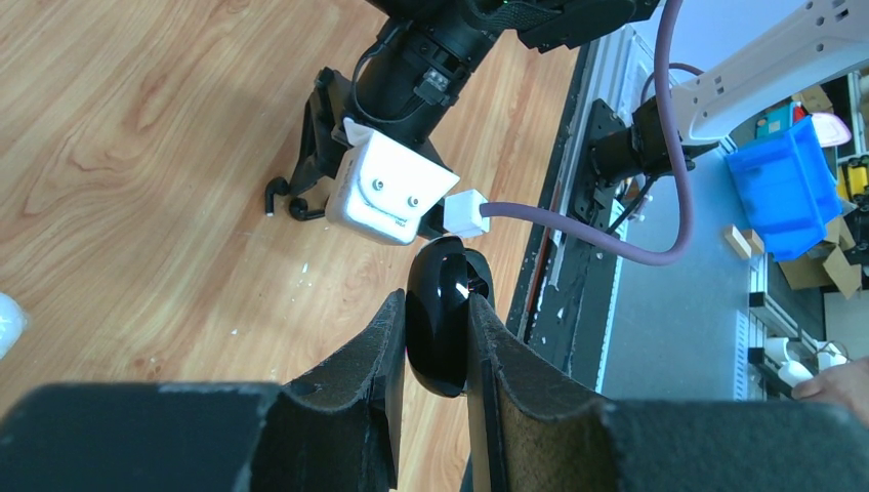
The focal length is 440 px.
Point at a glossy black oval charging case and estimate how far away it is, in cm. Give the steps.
Pixel: (439, 320)
Edges: (449, 236), (449, 397)
Span in pixels = 397 - 236 = 161 px
Real span ~ 5.1 cm
Depth = focal length * real span / span in pixels = 440 * 5.1 / 161 = 13.9 cm
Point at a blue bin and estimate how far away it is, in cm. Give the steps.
Pixel: (784, 195)
Edges: (768, 136), (810, 248)
Span in pixels = sqrt((810 - 768)**2 + (248 - 136)**2) = 120 px
Real span ~ 22.0 cm
Depth = focal length * real span / span in pixels = 440 * 22.0 / 120 = 80.7 cm
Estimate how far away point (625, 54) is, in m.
0.718
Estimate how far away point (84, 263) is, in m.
0.273
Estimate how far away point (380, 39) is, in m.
0.253
